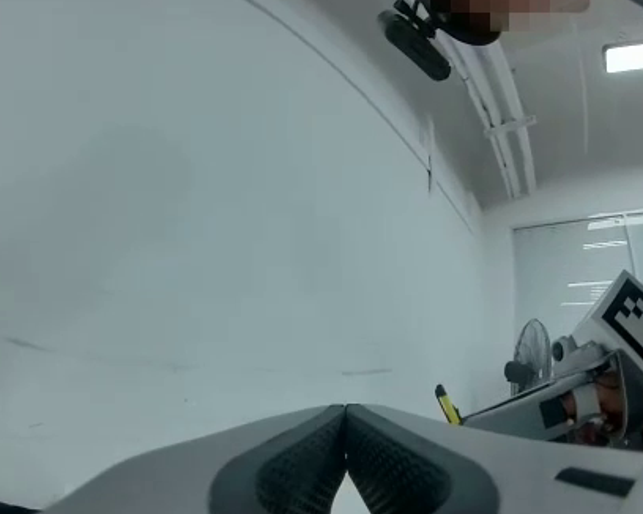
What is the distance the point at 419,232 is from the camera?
108.2 centimetres

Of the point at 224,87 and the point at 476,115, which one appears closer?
the point at 224,87

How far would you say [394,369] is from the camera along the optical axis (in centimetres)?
79.6

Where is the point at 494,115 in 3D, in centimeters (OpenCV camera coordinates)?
(114.5, -101.4, 130.2)

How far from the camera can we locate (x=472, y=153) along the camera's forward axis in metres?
2.171

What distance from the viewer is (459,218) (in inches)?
63.01

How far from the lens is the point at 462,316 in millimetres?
1406

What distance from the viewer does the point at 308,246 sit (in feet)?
2.021

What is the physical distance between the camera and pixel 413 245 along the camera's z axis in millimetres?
1020

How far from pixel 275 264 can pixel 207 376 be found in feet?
0.909

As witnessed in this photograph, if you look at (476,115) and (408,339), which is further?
(476,115)

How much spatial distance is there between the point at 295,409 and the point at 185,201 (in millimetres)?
517

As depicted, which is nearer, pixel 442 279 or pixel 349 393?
pixel 349 393

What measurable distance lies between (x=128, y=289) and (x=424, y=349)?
3.567 feet

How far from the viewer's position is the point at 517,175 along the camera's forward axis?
1.752m

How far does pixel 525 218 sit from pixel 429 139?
1.454m

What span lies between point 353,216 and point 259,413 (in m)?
0.615

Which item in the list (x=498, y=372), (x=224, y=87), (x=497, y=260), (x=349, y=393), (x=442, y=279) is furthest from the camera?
(x=497, y=260)

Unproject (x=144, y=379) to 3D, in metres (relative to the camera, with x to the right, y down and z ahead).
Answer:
(-0.308, 0.196, 0.325)

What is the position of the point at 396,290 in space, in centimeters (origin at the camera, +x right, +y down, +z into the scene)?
(28.5, 12.6, 86.9)

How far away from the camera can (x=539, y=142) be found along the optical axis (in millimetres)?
1956

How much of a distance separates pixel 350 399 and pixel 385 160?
91.6cm

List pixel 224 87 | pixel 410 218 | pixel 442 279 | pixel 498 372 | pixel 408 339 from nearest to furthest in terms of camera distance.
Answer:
pixel 224 87, pixel 408 339, pixel 410 218, pixel 442 279, pixel 498 372
